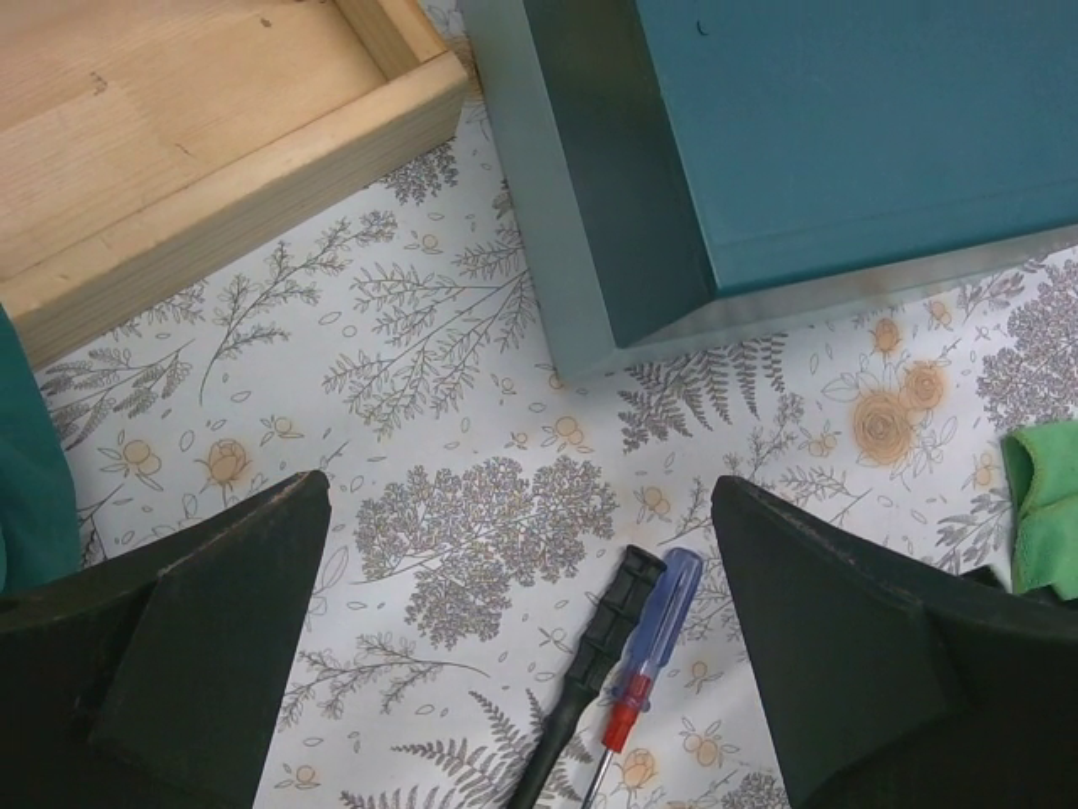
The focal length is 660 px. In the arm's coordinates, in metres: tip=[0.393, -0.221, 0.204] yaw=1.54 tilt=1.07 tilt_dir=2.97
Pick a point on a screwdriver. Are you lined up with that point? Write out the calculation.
Screwdriver: at (667, 605)
Where the gripper would land if lowered vertically: (428, 509)
Gap right in the picture ≈ 0.119 m
Gap up in the picture ≈ -0.046 m
Picture right, in the arm's axes = (cos(yaw), sin(yaw)) = (cos(1.54), sin(1.54)) = (0.031, 1.000)
Picture up, in the arm's axes = (-sin(yaw), cos(yaw)) = (-1.000, 0.031)
Move = gap right × picture right + gap up × picture up = 0.119 × (0.031, 1.000) + (-0.046) × (-1.000, 0.031) = (0.050, 0.118) m
Target = tip + move = (0.393, -0.221) + (0.050, 0.118) = (0.443, -0.103) m
Length of the move = √(0.050² + 0.118²) = 0.128 m
Lined up (within 0.02 m)? 0.128 ≥ 0.02, so no
